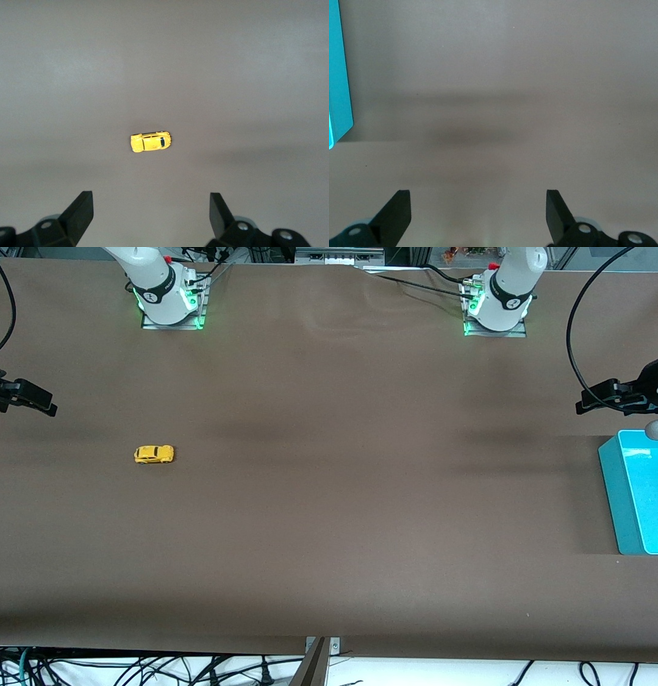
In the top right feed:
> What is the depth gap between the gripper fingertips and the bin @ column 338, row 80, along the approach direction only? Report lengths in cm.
Around 30.6 centimeters
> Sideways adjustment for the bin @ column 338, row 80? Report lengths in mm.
305 millimeters to the left
